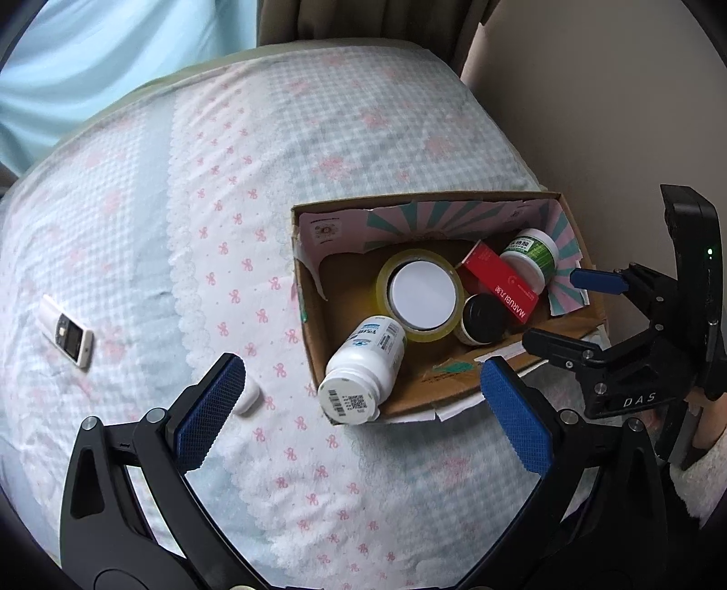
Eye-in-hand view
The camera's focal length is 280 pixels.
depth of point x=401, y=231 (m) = 0.29
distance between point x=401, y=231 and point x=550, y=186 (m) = 0.51
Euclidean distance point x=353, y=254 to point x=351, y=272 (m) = 0.02
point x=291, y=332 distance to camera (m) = 0.29
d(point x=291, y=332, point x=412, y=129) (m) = 0.35
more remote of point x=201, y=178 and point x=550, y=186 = point x=550, y=186
